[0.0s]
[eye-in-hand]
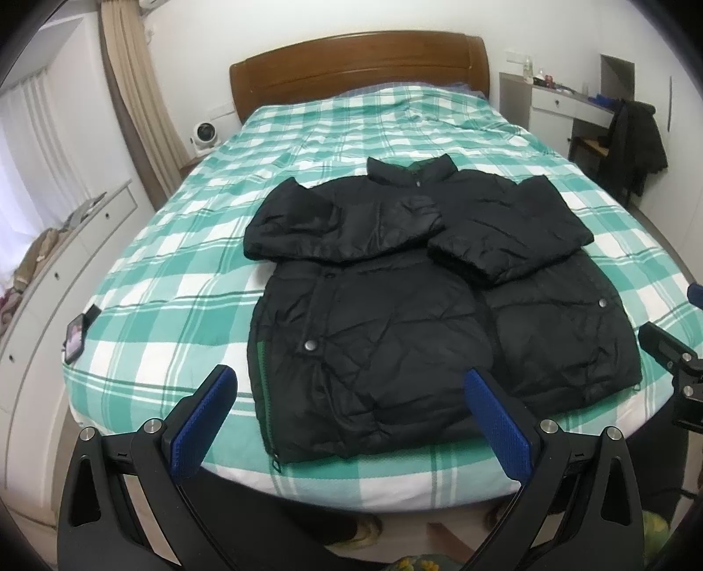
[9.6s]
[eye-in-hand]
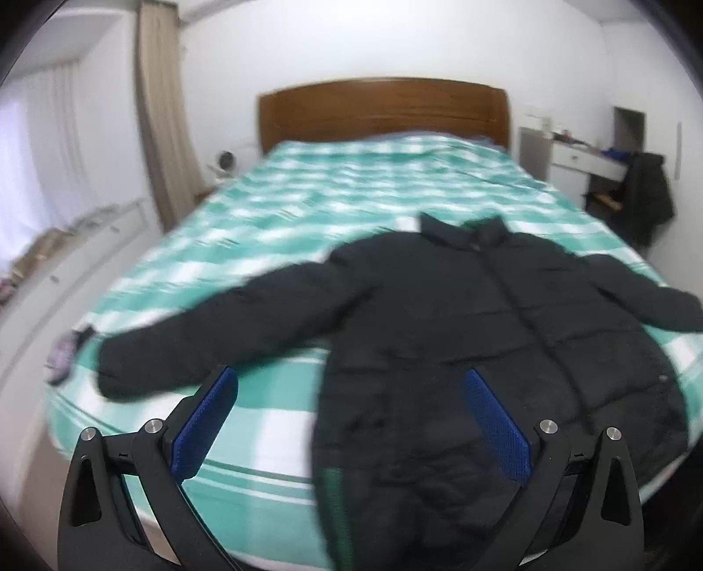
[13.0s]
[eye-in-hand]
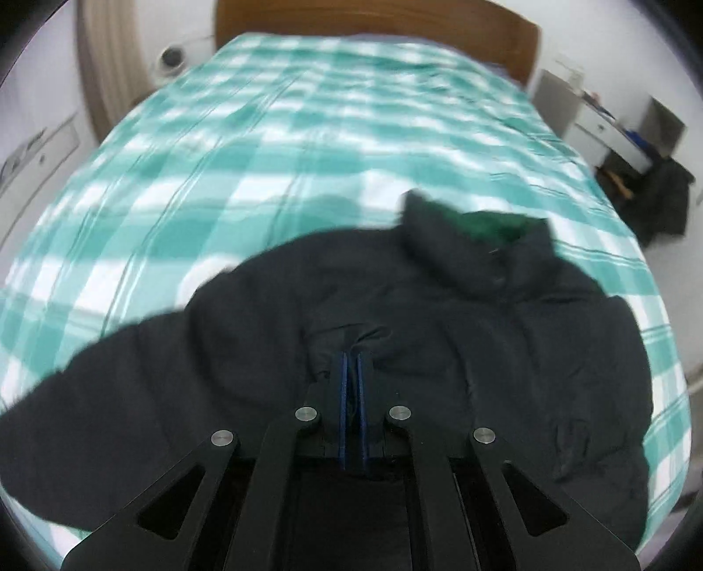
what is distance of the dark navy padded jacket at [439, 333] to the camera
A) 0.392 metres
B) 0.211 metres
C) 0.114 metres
B)
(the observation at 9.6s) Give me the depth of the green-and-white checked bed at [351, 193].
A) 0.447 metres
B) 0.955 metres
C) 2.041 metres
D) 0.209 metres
B)
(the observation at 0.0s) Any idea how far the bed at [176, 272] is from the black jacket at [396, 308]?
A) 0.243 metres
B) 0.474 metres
B)
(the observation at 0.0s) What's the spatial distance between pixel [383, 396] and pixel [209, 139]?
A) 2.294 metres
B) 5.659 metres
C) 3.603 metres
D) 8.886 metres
A)
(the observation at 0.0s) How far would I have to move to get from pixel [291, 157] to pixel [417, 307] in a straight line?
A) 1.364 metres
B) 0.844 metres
B)
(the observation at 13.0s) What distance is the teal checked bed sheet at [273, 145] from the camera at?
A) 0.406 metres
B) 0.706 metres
A)
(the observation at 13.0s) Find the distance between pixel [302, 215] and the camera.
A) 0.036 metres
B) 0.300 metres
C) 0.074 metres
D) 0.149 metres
B)
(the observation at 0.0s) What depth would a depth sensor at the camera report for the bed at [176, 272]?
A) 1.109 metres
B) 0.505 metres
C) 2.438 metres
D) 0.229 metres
B)
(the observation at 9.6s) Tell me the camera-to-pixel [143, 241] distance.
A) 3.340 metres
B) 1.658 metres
B)
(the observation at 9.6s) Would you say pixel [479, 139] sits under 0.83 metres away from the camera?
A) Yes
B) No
B)
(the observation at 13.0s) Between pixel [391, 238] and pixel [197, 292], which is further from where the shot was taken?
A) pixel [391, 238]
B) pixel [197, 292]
A)
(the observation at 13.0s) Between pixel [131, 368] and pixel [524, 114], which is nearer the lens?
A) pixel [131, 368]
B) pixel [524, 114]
A)
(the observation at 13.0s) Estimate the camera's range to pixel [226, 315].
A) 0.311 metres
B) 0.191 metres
B)
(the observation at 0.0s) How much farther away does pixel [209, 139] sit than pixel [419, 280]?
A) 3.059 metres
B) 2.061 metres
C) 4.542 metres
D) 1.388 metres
D)
